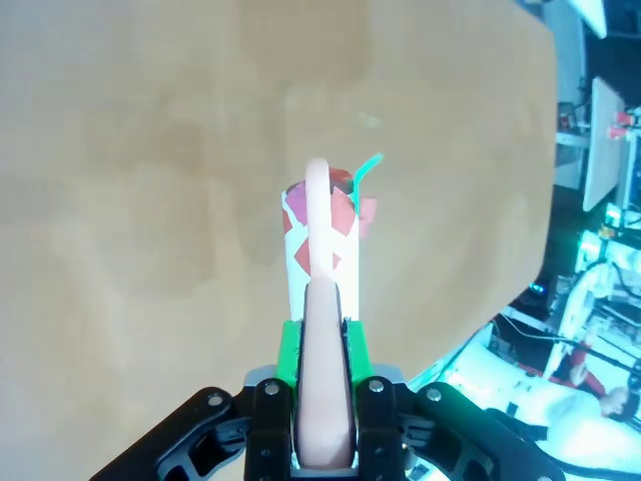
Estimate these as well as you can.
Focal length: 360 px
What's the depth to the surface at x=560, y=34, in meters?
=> 2.543 m.
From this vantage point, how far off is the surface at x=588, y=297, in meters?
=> 1.815 m.
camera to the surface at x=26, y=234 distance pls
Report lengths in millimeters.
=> 185 mm.
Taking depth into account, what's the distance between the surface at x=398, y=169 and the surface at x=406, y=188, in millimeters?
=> 27 mm.
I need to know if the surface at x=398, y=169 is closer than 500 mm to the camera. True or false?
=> True.
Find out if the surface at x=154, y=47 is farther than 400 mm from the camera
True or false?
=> False.
